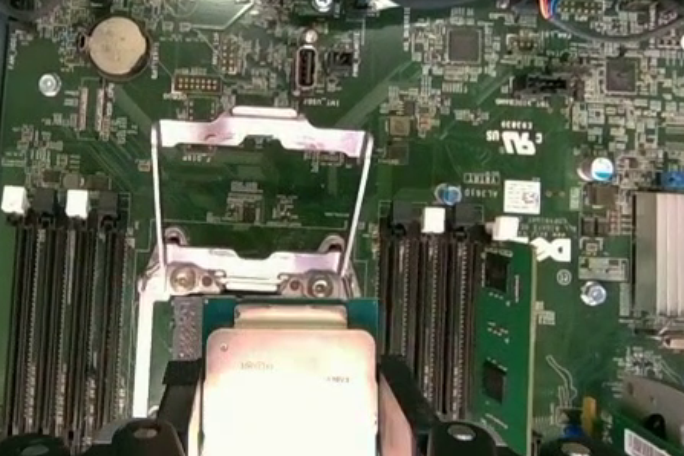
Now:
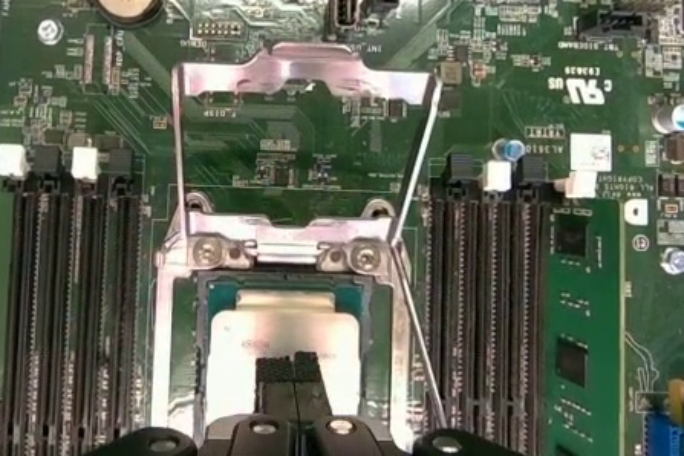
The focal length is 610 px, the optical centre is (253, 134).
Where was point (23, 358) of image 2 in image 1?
[22, 369]
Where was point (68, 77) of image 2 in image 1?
[64, 124]
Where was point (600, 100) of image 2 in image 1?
[531, 150]
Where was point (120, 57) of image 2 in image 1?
[110, 107]
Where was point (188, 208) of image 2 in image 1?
[166, 242]
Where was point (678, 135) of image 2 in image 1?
[599, 183]
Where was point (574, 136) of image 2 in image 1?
[508, 183]
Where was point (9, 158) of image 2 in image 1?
[13, 197]
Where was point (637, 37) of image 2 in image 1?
[565, 96]
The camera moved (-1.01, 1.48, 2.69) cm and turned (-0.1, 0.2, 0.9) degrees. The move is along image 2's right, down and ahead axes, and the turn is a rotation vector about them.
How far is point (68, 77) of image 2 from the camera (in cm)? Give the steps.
Match in image 1: (64, 124)
Lens distortion: small
Corrected for the turn = (64, 124) rotated by (0.1, -0.2, -0.9) degrees = (62, 126)
Disparity in y = 126 − 77 = 49 px
Pixels from centre = 126 − 134 = -8 px
Depth = (focal length × move down − pixels from centre × move ahead) / disparity = (610 × 1.48 − (-8) × 2.69) / 49 = (902.8 − (-21.52)) / 49 = 924.32 / 49 = 18.9 cm
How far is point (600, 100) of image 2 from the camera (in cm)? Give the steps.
Match in image 1: (531, 150)
Lens distortion: small
Corrected for the turn = (531, 150) rotated by (0.1, -0.2, -0.9) degrees = (529, 145)
Disparity in x = 529 − 600 = -71 px
Pixels from centre = 529 − 253 = 276 px
Depth = (focal length × move right − pixels from centre × move ahead) / disparity = (610 × (-1.01) − 276 × 2.69) / (-71) = (-616.1 − 742.44) / (-71) = -1358.54 / (-71) = 19.1 cm
